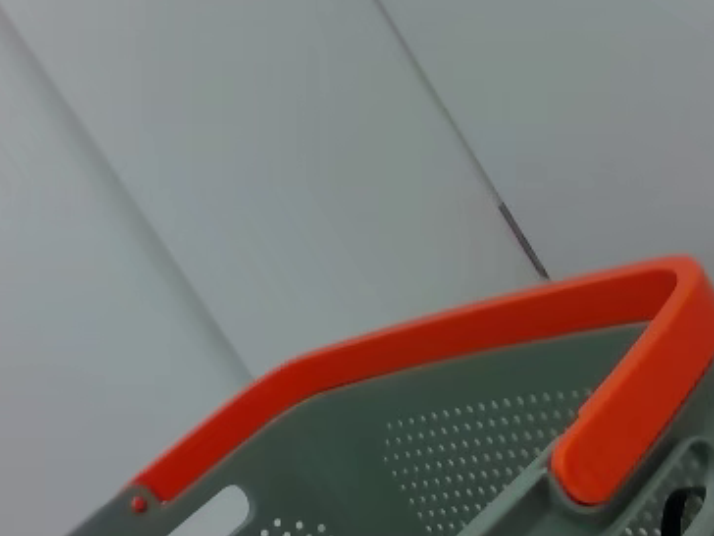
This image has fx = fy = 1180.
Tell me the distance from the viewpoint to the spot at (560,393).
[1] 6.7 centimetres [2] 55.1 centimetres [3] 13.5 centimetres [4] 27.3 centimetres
2

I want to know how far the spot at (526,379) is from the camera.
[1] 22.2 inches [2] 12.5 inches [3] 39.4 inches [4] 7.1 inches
1

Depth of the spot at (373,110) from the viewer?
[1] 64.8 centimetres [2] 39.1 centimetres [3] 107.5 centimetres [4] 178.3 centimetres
1

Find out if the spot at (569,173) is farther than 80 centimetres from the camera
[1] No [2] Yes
1

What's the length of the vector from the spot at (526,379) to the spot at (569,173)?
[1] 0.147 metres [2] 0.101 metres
2

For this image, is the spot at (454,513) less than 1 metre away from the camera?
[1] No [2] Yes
2

